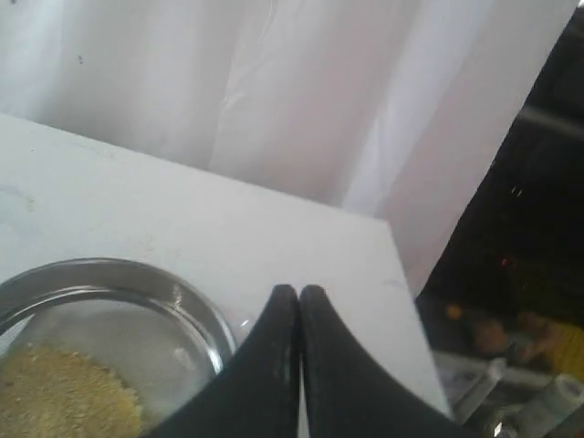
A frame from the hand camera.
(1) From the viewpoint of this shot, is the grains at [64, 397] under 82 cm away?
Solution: yes
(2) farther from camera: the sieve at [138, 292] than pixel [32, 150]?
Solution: no
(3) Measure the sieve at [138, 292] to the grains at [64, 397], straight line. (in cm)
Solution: approx. 11.8 cm
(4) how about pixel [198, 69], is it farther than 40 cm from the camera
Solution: yes
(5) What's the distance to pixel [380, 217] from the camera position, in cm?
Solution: approx. 77.8 cm
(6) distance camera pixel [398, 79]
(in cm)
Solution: approx. 67.4 cm
